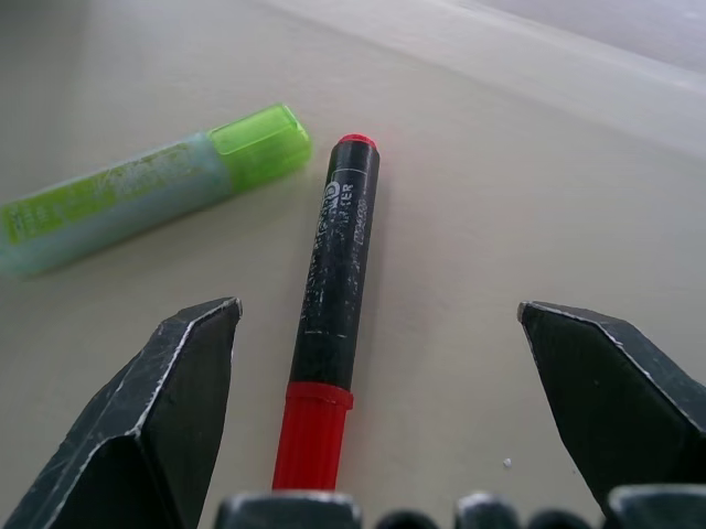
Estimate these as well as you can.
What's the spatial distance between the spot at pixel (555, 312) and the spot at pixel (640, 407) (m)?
About 0.026 m, straight-line.
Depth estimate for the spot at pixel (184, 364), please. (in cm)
About 6.9 cm from the camera.
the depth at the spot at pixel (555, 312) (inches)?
It's about 3.5 in away.
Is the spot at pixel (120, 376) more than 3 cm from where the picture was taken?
yes
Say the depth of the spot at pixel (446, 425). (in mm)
It's about 130 mm away.
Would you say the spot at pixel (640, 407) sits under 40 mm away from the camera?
no
